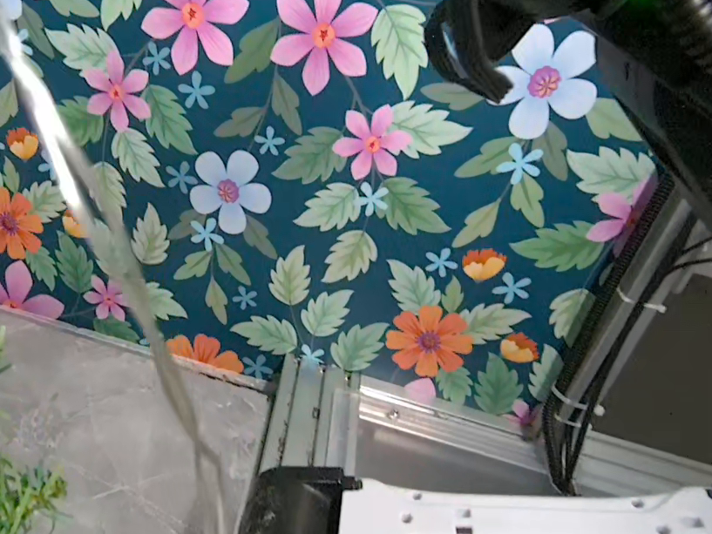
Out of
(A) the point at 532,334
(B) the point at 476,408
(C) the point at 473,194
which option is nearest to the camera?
(C) the point at 473,194

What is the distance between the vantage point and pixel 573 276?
2.089 ft

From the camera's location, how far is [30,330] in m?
0.597

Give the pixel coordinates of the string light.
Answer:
[59,154]

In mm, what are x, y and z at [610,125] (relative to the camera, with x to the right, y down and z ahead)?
(213, -116, 567)

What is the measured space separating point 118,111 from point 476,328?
0.440 m

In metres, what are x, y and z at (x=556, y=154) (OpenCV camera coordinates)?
(0.173, -0.096, 0.580)

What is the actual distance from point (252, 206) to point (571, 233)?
1.031 feet

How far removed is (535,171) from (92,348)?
0.483 meters

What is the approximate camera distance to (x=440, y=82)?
55.2cm

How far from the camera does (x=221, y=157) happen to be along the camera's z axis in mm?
594

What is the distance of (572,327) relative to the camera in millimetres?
663

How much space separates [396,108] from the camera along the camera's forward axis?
565mm

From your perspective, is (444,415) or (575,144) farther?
(444,415)

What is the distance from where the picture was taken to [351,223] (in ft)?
2.043

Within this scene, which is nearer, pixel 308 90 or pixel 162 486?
pixel 162 486

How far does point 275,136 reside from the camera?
58.3 cm

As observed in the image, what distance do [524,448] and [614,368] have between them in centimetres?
13.2
